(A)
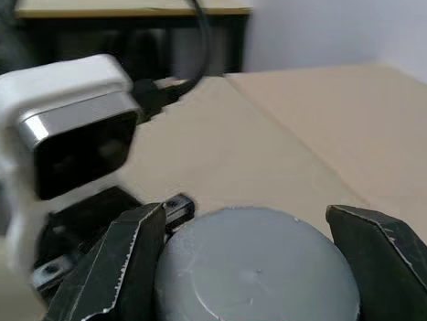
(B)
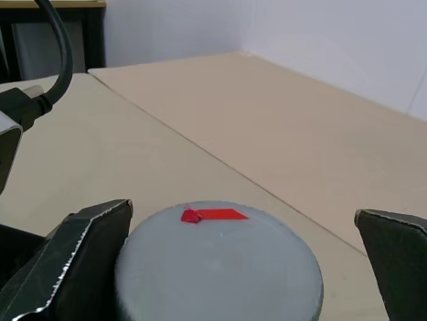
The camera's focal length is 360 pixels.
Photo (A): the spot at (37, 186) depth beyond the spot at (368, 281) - 4.8 cm
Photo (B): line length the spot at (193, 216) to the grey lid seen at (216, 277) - 1.9 cm
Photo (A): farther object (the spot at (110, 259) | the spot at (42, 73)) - the spot at (42, 73)
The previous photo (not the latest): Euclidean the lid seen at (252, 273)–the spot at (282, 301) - 0.9 cm
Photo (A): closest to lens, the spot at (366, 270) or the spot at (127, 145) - the spot at (366, 270)
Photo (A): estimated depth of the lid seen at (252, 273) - 7.8 cm
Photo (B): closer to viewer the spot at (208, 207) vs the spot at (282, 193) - the spot at (208, 207)
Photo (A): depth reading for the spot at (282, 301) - 7.3 cm
